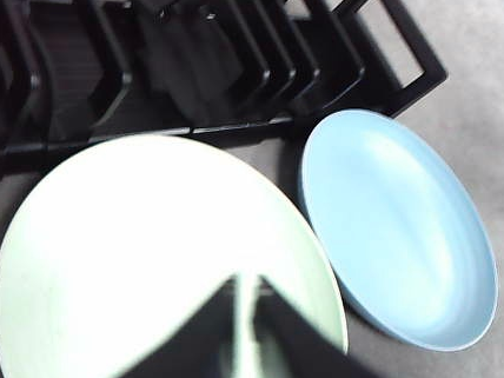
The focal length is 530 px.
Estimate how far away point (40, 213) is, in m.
0.268
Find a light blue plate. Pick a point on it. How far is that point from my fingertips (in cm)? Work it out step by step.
Where the fingertips would meet: at (246, 292), depth ~ 13.3 cm
Light blue plate: at (396, 221), depth ~ 44.4 cm
Ahead = object depth - fingertip depth = 44.4 - 13.3 = 31.1 cm
Right of the fingertips ~ 12.4 cm
Down from the fingertips ~ 0.4 cm
Total distance = sqrt(ahead**2 + right**2 + down**2) = sqrt(31.1**2 + 12.4**2 + 0.4**2) = 33.5 cm
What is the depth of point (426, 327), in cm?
39.7
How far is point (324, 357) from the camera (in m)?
0.089
